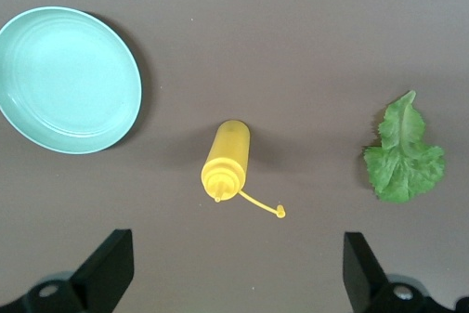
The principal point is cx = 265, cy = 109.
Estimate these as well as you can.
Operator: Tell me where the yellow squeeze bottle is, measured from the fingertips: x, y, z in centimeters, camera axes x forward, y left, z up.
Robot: (20.9, 3.2, -0.4)
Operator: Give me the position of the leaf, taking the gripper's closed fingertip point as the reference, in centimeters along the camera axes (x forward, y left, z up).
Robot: (36.1, -21.8, -2.6)
